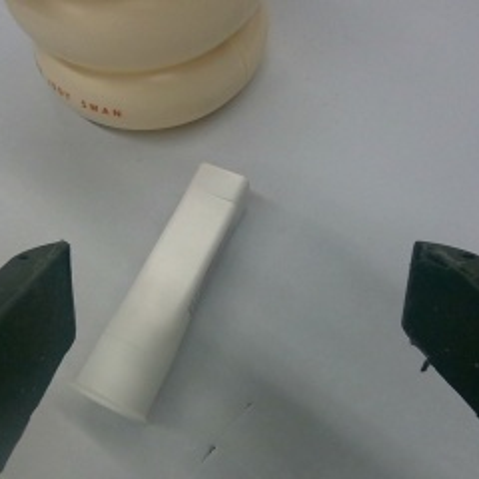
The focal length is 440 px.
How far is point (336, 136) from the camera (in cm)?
18.1
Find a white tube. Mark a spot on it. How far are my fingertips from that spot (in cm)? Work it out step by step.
Where the fingertips would meet: at (233, 264), depth: about 11.2 cm
White tube: at (126, 366), depth: about 12.5 cm
Ahead = object depth - fingertip depth = 12.5 - 11.2 = 1.3 cm
Right of the fingertips: about -2.9 cm
Down from the fingertips: about 3.0 cm
Total distance = sqrt(ahead^2 + right^2 + down^2) = sqrt(1.3^2 + (-2.9)^2 + 3.0^2) = 4.4 cm
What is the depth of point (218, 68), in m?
0.164
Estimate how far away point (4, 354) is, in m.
0.069
